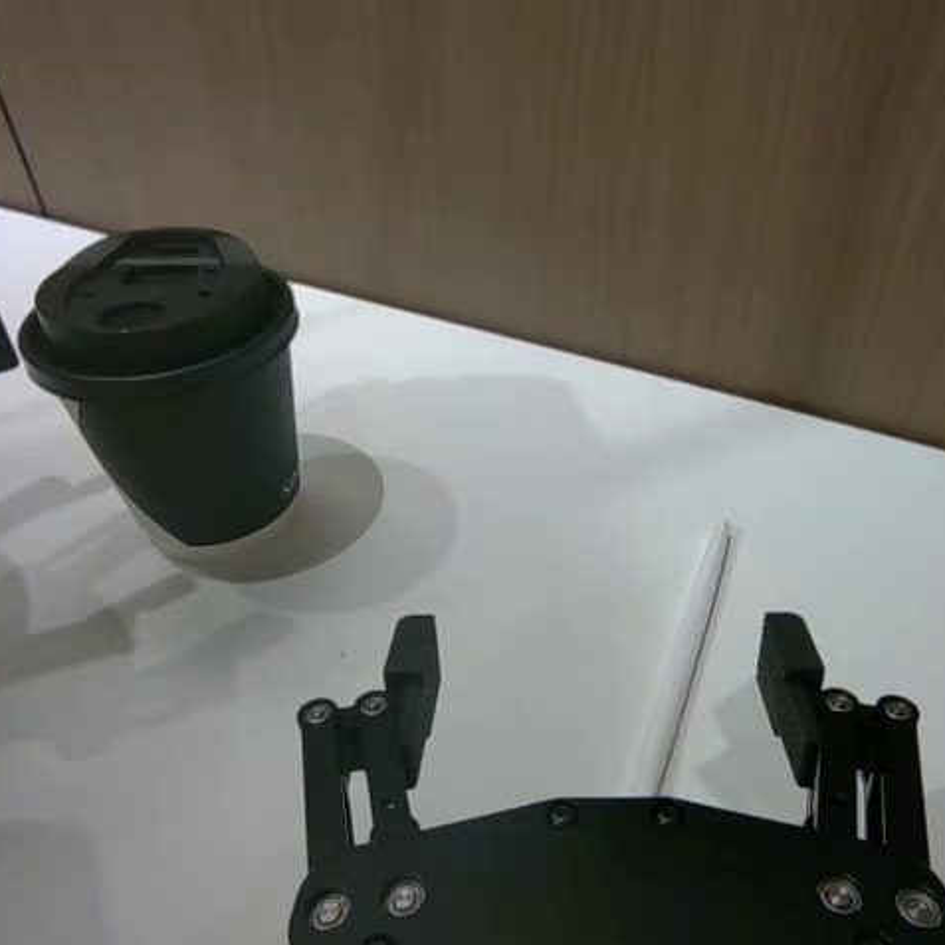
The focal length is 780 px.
how wide would u say the cup is
(A) 8 cm
(B) 15 cm
(C) 5 cm
(D) 28 cm
=> A
From the camera, how far is the cup?
(A) 72 cm
(B) 14 cm
(C) 24 cm
(D) 42 cm
=> C
What's the biggest dimension of the cup?
(A) 51 cm
(B) 6 cm
(C) 12 cm
(D) 25 cm
=> C
